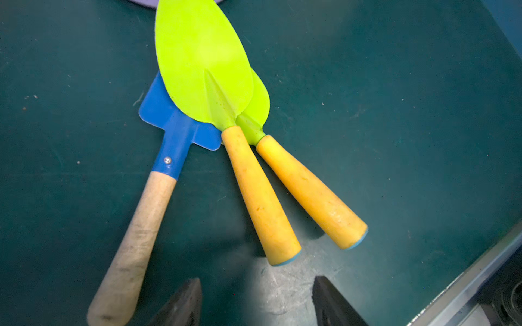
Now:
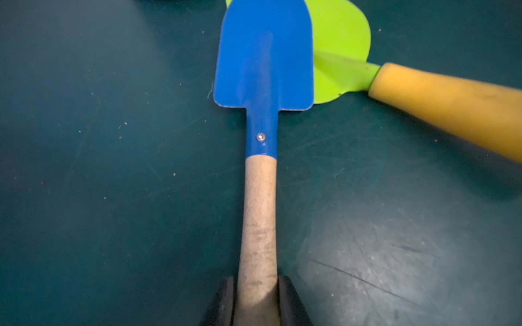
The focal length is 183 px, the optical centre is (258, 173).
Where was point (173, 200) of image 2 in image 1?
[70, 185]
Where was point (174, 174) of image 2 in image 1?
[78, 162]
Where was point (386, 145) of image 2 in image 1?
hidden
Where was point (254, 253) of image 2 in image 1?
[131, 247]
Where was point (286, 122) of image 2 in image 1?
[195, 149]
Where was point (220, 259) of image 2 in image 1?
[103, 246]
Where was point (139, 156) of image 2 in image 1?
[43, 135]
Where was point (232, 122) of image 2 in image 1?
[150, 133]
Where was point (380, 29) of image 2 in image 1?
[280, 107]
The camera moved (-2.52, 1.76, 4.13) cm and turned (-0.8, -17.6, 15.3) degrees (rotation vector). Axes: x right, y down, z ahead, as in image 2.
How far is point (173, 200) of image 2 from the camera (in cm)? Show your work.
In image 1: (70, 185)
Lens distortion: small
With the camera's turn undone = (70, 185) rotated by (0.8, 17.6, -15.3) degrees = (167, 213)
Parallax in y = 213 - 200 = 13 px
Pixels from centre = 213 - 173 = 40 px
Depth = (focal length · move down - pixels from centre · move ahead) / parallax = (183 · 1.76 - 40 · 4.13) / 13 = (322.08 - 165.2) / 13 = 156.88 / 13 = 12.1 cm
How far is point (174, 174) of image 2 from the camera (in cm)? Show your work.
In image 1: (78, 162)
Lens distortion: small
With the camera's turn undone = (78, 162) rotated by (0.8, 17.6, -15.3) degrees = (167, 194)
Parallax in y = 194 - 174 = 20 px
Pixels from centre = 194 - 173 = 21 px
Depth = (focal length · move down - pixels from centre · move ahead) / parallax = (183 · 1.76 - 21 · 4.13) / 20 = (322.08 - 86.73) / 20 = 235.35 / 20 = 11.8 cm
